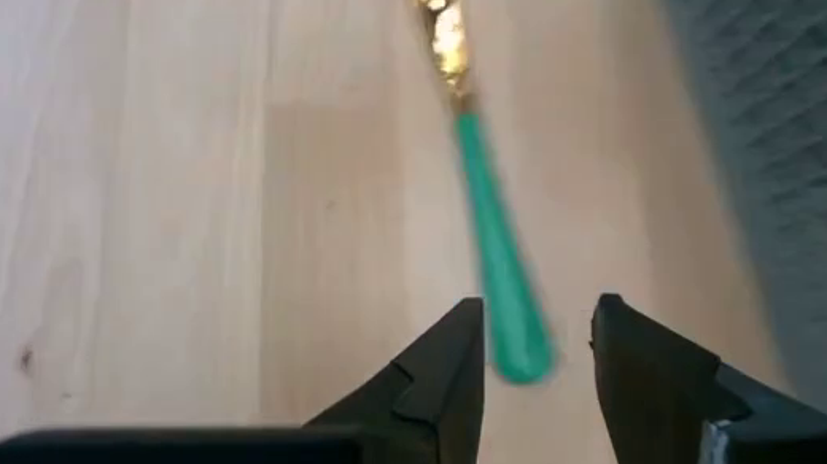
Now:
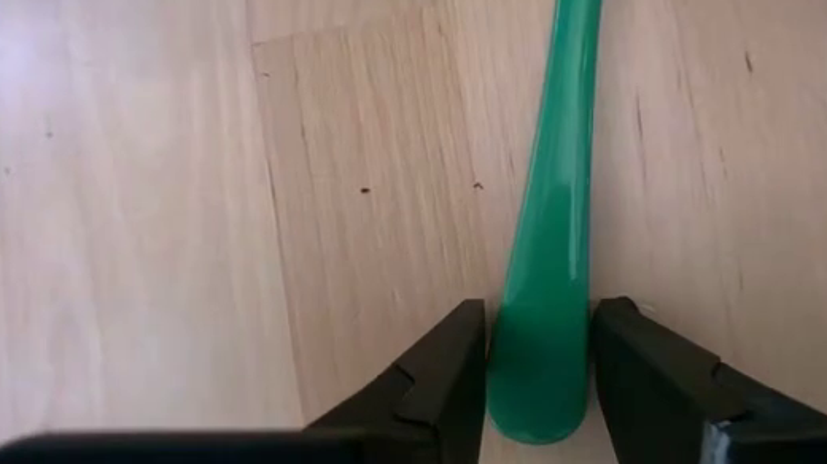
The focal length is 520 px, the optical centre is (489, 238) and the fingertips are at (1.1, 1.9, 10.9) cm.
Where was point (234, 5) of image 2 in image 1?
[259, 80]
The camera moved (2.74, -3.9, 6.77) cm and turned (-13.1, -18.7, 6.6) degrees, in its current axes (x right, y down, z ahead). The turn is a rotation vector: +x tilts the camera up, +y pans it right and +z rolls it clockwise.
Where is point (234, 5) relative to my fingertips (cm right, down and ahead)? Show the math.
Match in image 1: (259, 80)
Lens distortion: small
With the camera's turn undone = (259, 80) rotated by (13.1, 18.7, -6.6) degrees = (408, -21)
Shift in x = 408 - 234 = 174 px
Pixels from centre = 408 - 489 = -81 px
Depth = (focal length * move right - pixels from centre * move ahead) / shift = (520 * 2.74 - (-81) * 6.77) / 174 = (1424.8 - (-548.37)) / 174 = 1973.17 / 174 = 11.3 cm
Right of the camera = (x - centre x) * depth / focal length = (234 - 489) * 11.3 / 520 = -5.5 cm
Down from the camera = (y - centre y) * depth / focal length = (5 - 238) * 11.3 / 520 = -5.1 cm
Offset = (right, down, depth) - fingertips = (-5.5, -5.1, 11.3) - (1.1, 1.9, 10.9) = (-6.6, -7.0, 0.4) cm
Between the fingers? no
